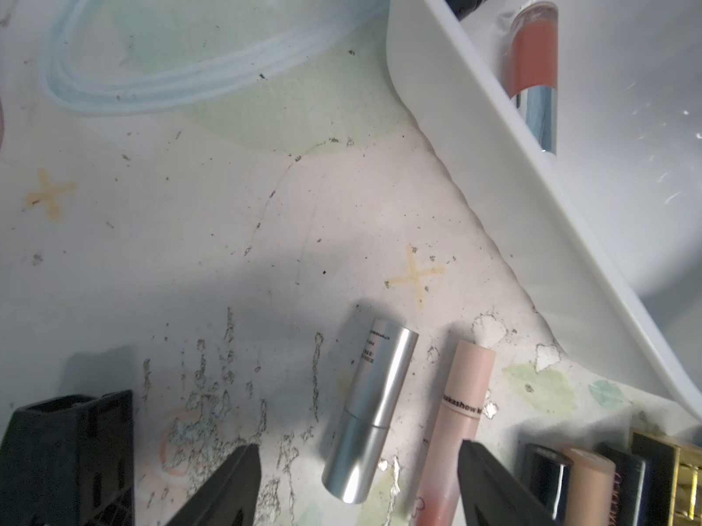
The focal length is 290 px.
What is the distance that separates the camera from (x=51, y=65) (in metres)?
0.159

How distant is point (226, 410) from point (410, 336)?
0.316 ft

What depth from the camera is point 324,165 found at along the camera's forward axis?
162mm

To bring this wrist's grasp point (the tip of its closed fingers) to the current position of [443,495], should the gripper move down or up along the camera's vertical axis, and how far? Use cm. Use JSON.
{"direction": "down", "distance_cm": 4.8}

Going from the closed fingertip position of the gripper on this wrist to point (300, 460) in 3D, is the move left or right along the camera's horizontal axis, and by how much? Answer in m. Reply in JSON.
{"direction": "left", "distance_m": 0.028}

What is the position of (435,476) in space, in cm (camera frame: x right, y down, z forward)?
(4.1, 9.8, 13.8)

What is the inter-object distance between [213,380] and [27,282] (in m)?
0.098

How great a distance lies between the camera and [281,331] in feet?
0.493

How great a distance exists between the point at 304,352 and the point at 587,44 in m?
0.229

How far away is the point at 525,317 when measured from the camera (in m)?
0.158

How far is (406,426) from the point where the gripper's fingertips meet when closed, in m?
0.067

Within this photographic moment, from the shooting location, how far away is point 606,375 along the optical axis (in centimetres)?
13.1

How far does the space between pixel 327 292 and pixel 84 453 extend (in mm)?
113

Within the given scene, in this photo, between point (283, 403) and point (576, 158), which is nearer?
point (283, 403)

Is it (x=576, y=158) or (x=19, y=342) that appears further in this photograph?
(x=576, y=158)

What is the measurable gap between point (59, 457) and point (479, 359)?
0.177 m

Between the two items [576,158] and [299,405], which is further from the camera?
[576,158]

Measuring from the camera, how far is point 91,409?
4.65 inches

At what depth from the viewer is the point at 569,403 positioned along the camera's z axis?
0.154 metres

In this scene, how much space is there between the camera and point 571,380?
15.6 cm

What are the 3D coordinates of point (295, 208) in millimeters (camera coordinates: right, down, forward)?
(-29, -26, 158)

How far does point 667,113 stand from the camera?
0.174 meters

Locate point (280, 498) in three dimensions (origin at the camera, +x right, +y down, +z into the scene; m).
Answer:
(-0.035, 0.109, 0.140)

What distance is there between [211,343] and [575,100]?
236mm

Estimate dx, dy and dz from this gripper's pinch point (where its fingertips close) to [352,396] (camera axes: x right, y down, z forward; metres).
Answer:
(-0.001, 0.002, 0.042)
